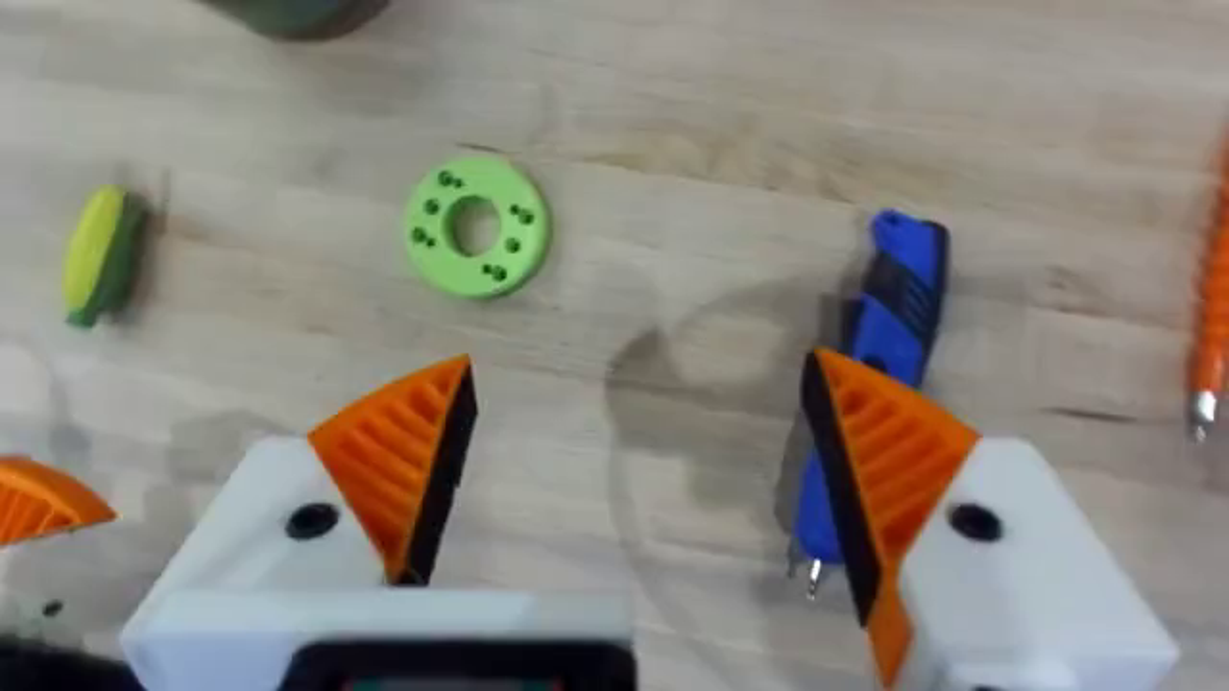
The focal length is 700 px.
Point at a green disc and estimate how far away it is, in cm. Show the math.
Position in the image: (475, 179)
Edge pixels: (406, 227), (548, 227)
Apparent size = 548 - 406 = 142 px
Physical size ~ 8.9 cm
Depth = focal length * physical size / apparent size = 700 * 8.9 / 142 = 43.9 cm
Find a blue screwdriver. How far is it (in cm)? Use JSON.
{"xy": [890, 336], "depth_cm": 38.8}
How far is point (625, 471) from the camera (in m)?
0.443
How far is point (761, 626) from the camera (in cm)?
43.4
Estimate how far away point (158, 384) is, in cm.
47.9
